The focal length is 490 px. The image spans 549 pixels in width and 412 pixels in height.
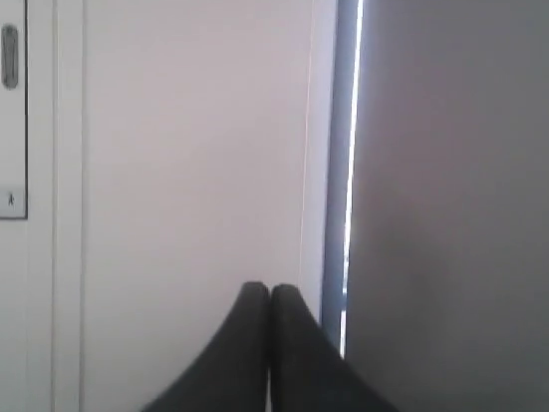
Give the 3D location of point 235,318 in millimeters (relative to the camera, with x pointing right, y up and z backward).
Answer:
(-8, -22, -96)

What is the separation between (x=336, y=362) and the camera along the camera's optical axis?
0.081 meters

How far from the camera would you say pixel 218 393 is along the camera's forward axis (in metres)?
0.073

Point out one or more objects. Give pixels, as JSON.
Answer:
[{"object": "grey panel", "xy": [470, 191]}, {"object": "pale cabinet door", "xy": [182, 151]}]

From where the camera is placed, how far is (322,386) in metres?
0.073

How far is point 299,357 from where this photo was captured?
8.3 cm

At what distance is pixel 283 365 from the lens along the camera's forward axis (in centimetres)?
8.3

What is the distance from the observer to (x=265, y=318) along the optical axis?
99 millimetres

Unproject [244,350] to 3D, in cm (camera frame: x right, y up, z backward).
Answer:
(-0.5, -2.5, -8.6)

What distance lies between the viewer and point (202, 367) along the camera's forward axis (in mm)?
80

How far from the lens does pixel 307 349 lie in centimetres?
8.5
